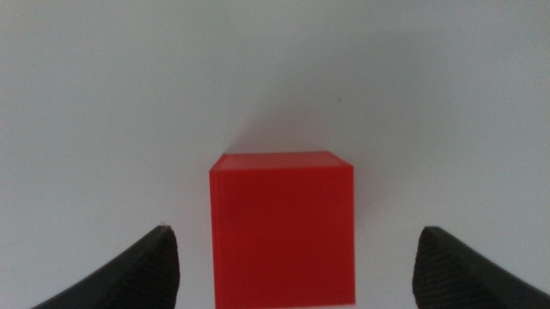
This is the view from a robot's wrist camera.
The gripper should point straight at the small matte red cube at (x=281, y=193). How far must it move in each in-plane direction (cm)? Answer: You'd go 0.5 centimetres to the left and 1.1 centimetres up.
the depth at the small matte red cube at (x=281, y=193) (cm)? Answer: Its depth is about 13.5 centimetres.
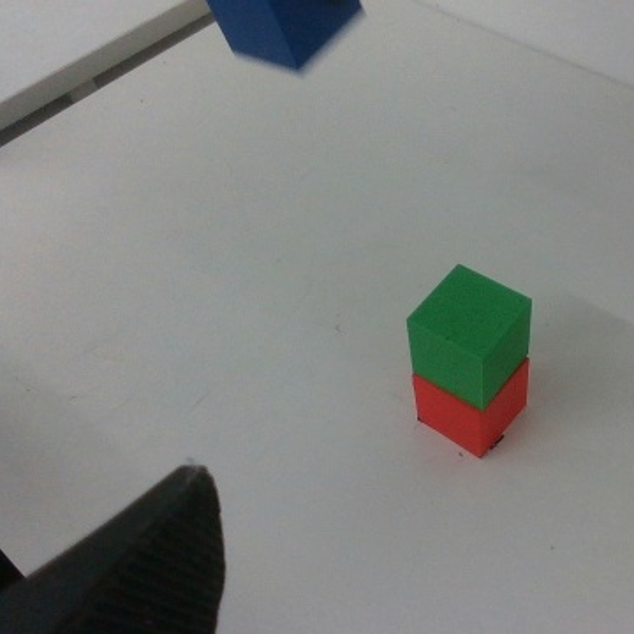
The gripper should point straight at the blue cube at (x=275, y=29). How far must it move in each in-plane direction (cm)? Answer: You'd go 7.1 centimetres to the left and 6.7 centimetres up.
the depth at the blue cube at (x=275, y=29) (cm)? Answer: Its depth is about 35.1 centimetres.
